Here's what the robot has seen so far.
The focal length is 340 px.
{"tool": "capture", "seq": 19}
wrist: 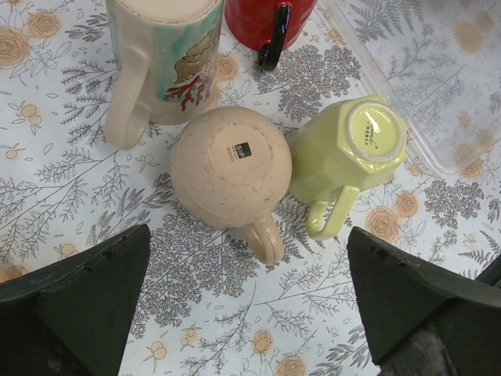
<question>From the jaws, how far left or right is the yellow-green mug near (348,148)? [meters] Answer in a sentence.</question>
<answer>The lateral move that lines the hand up with the yellow-green mug near (348,148) is 0.07 metres right.</answer>
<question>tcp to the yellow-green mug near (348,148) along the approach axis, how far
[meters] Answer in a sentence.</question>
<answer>In the gripper's forward direction, the gap from the tips to the yellow-green mug near (348,148) measures 0.10 metres.</answer>
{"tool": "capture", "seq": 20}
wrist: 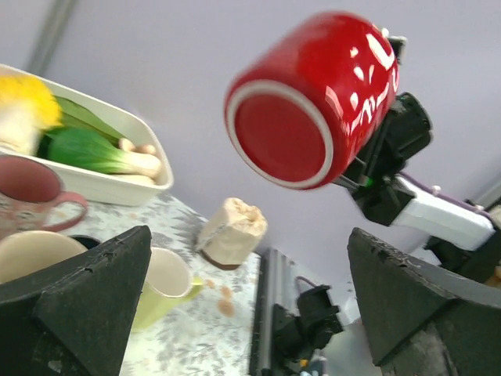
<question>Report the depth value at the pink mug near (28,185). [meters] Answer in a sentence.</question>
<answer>The pink mug near (28,185) is at a depth of 0.43 metres.</answer>
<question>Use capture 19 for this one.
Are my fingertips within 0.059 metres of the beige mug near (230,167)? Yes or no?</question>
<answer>no</answer>
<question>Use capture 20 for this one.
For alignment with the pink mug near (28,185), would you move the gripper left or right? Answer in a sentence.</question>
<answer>With respect to the fingers, the pink mug near (28,185) is located on the left.</answer>
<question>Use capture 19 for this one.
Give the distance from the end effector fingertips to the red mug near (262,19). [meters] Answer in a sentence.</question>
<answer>The Euclidean distance from the gripper fingertips to the red mug near (262,19) is 0.25 metres.</answer>
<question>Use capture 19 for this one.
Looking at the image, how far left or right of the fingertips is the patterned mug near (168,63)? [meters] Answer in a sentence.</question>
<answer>The sideways correction needed to align the end effector with the patterned mug near (168,63) is 0.06 metres left.</answer>
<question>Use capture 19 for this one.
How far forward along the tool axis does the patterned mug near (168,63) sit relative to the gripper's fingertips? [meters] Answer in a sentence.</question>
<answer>The remaining forward travel before the fingers are even with the patterned mug near (168,63) is 0.14 metres.</answer>
